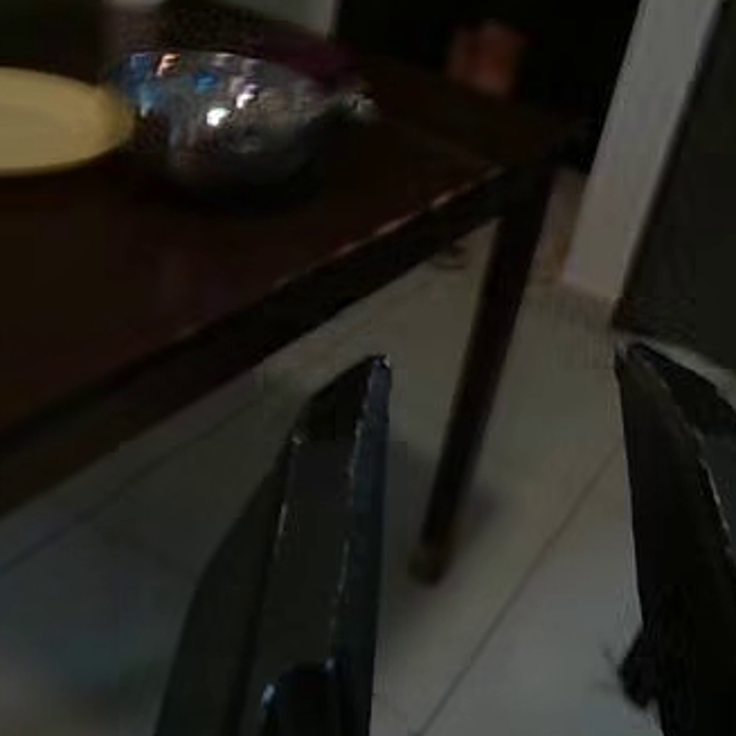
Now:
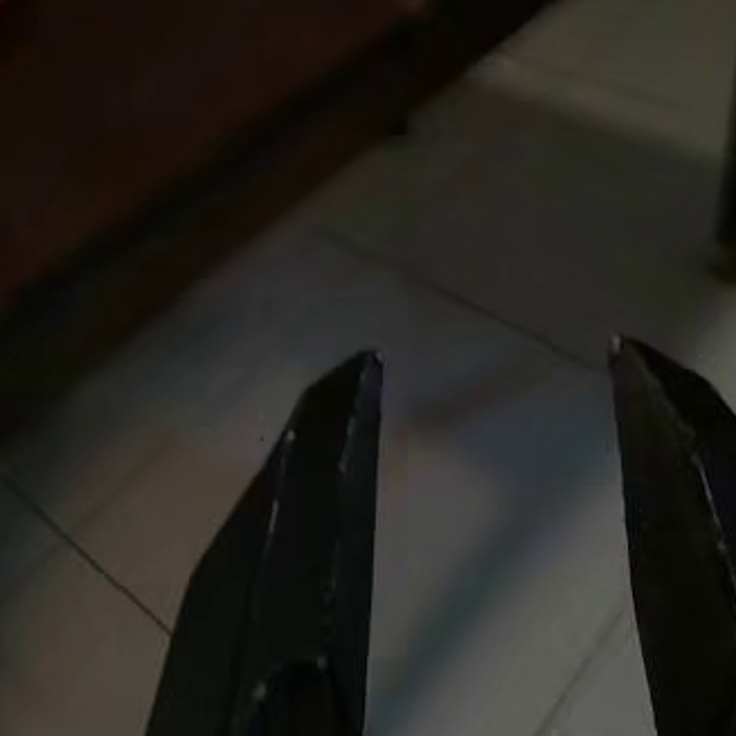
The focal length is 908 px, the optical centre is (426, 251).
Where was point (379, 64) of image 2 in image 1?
[139, 378]
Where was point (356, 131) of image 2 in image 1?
[104, 435]
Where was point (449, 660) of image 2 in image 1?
out of view
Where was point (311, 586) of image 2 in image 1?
on the gripper
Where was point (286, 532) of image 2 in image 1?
on the gripper
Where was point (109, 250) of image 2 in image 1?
out of view
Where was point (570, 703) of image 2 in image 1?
out of view
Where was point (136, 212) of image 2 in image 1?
out of view
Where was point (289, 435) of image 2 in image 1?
on the gripper
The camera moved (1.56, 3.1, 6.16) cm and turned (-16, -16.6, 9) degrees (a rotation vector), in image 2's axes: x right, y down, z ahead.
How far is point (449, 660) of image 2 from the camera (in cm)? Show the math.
In image 1: out of view, so can't triangulate
Estimated depth ≈ 85.4 cm
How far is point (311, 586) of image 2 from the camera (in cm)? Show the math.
In image 1: it moves with the camera, so can't triangulate
Estimated depth ≈ 7.0 cm
